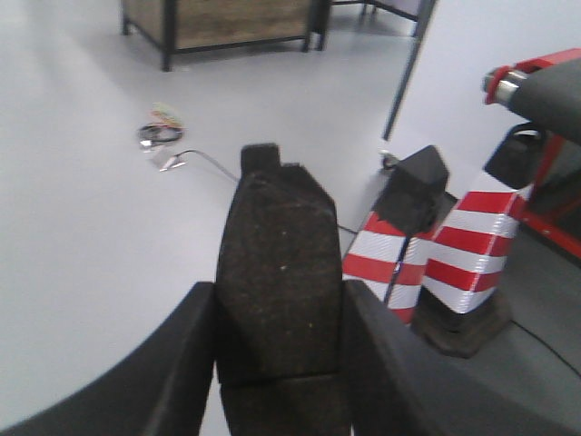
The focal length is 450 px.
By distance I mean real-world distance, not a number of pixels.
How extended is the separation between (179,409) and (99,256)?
1.501m

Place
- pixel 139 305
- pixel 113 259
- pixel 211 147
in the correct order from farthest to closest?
pixel 211 147 → pixel 113 259 → pixel 139 305

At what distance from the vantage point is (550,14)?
138.6 centimetres

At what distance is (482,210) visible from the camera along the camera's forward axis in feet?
4.004

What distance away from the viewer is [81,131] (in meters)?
2.040

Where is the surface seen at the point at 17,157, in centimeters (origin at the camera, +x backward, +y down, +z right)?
(-182.0, -16.8, -105.7)

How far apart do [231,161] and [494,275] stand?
1.158m

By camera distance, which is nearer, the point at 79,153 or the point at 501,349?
the point at 501,349

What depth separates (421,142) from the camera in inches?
74.68

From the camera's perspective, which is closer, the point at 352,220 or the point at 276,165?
the point at 276,165

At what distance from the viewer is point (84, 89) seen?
93.11 inches

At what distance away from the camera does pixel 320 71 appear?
3021 mm

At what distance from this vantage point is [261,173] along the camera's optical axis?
134mm

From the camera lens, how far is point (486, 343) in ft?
4.474

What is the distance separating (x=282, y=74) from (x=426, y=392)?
2.938 metres

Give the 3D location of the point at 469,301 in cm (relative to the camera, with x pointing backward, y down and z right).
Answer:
(-131.4, 29.9, 55.8)

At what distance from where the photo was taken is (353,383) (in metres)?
0.110

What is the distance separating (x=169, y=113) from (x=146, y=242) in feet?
2.649

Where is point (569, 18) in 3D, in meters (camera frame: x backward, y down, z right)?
(-1.349, -0.546, 0.877)

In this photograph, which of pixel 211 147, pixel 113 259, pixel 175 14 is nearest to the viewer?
pixel 113 259

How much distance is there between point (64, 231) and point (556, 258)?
6.046ft

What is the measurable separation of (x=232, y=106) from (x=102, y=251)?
121.8cm

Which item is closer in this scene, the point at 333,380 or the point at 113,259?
the point at 333,380
